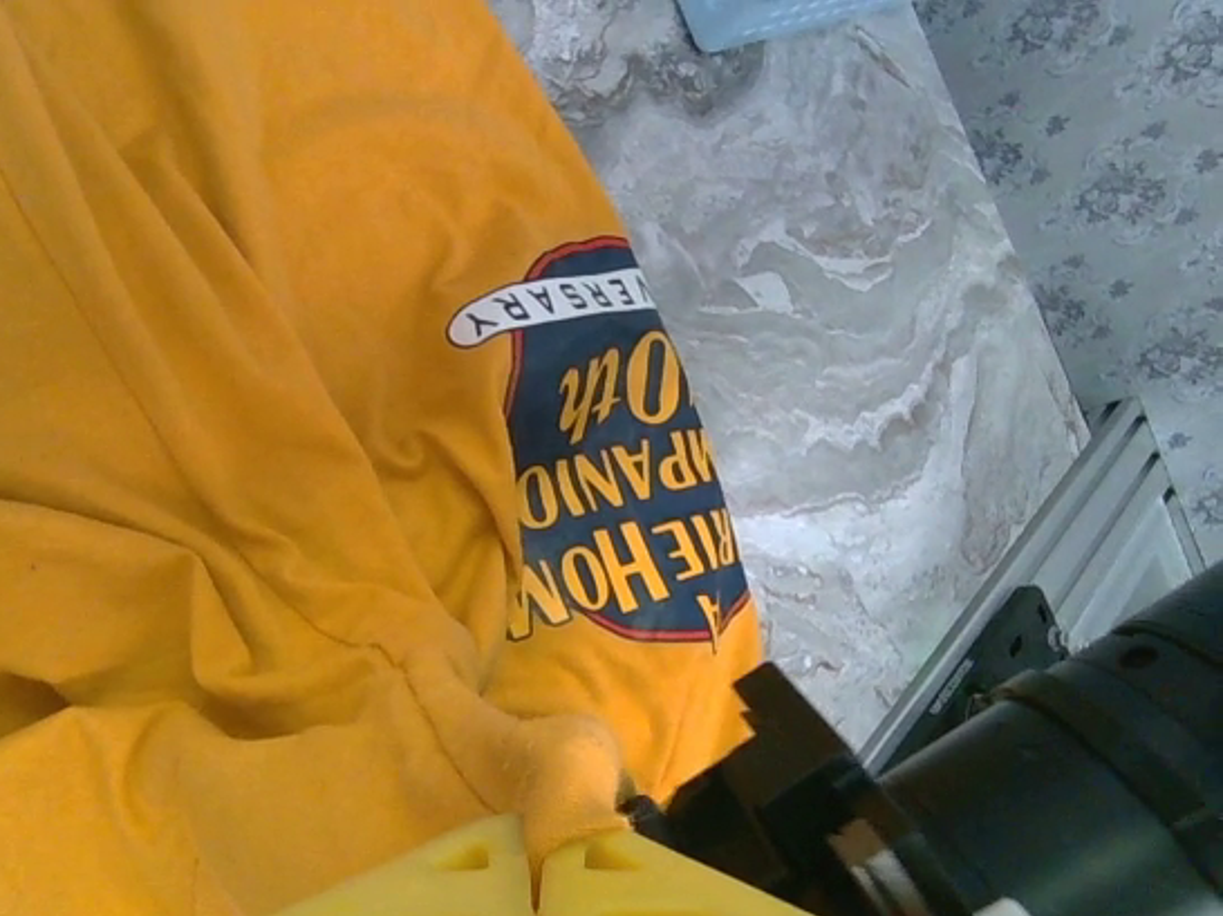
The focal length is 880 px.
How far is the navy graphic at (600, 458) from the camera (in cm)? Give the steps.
Physical size: about 14.2 cm
Opposite edges: (562, 249), (633, 637)
Apparent size = sqrt((633 - 562)^2 + (637 - 249)^2) = 394 px
Depth = focal length * physical size / apparent size = 880 * 14.2 / 394 = 31.7 cm
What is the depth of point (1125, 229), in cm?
55.2
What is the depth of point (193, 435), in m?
0.231
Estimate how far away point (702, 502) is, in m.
0.336
